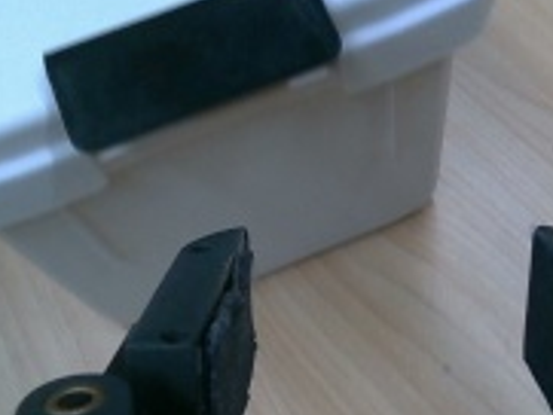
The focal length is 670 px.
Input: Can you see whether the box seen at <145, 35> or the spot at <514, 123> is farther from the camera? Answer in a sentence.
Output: For the box seen at <145, 35> versus the spot at <514, 123>, the deeper object is the spot at <514, 123>.
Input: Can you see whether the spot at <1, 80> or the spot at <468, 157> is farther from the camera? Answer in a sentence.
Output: For the spot at <1, 80> versus the spot at <468, 157>, the deeper object is the spot at <468, 157>.
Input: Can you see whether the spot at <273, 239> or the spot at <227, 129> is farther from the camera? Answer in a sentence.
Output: For the spot at <273, 239> versus the spot at <227, 129>, the deeper object is the spot at <273, 239>.
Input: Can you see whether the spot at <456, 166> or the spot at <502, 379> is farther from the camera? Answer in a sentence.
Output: For the spot at <456, 166> versus the spot at <502, 379>, the deeper object is the spot at <456, 166>.
